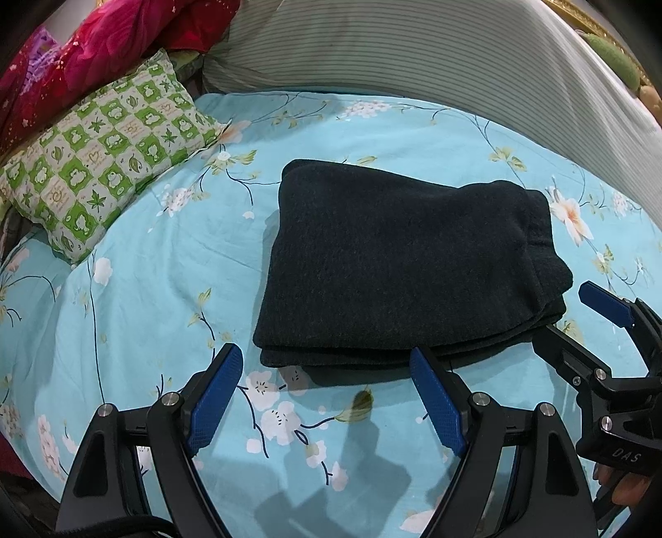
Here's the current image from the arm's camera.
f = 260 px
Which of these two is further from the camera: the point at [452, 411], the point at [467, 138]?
point at [467, 138]

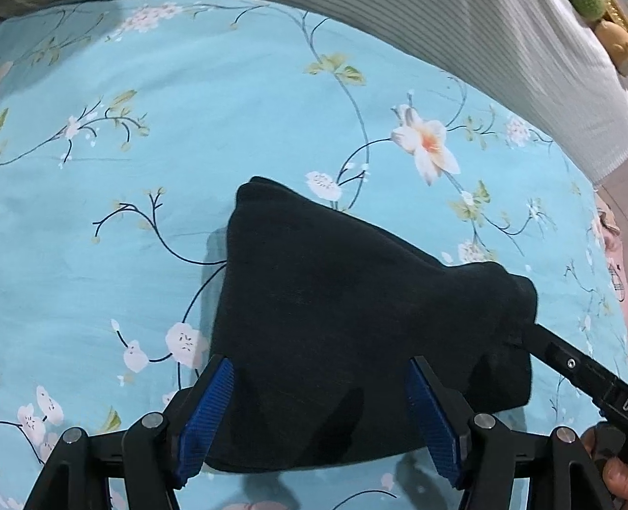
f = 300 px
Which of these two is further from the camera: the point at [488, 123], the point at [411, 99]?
point at [488, 123]

